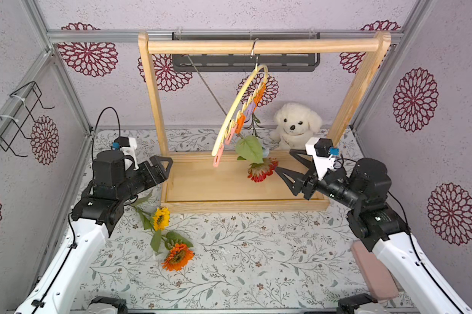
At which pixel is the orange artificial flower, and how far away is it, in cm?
(180, 254), 84.4 cm
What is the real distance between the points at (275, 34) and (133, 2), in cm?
46.2
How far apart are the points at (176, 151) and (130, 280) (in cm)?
51.0
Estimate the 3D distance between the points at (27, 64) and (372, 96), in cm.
124.7
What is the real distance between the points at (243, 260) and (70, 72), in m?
0.917
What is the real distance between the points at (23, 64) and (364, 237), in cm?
101.8
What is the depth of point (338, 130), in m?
0.809
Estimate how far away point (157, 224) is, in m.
0.903
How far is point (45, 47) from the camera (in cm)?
95.4
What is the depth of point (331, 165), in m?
0.603
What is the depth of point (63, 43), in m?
0.983
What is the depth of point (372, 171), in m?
0.545
